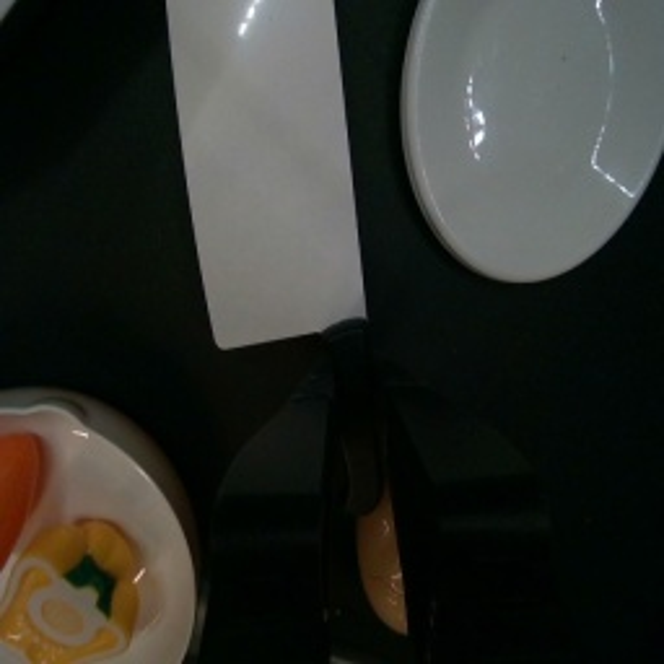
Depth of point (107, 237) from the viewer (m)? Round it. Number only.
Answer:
0.13
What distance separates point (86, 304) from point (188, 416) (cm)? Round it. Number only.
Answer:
4
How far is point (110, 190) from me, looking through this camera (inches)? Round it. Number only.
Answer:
5
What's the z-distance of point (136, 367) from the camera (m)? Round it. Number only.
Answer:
0.14
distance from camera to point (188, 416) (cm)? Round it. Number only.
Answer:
15
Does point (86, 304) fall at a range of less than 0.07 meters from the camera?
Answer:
No.
